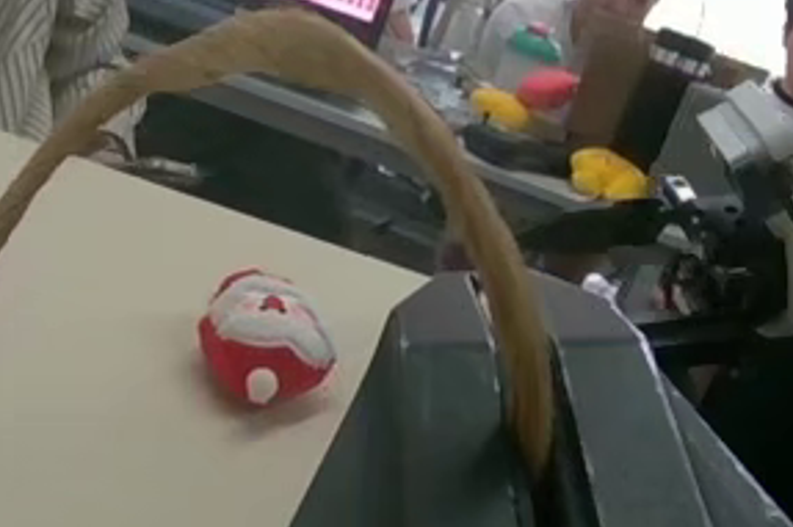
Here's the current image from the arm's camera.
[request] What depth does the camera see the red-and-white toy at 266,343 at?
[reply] 482 millimeters
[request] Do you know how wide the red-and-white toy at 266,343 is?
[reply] 52 millimeters
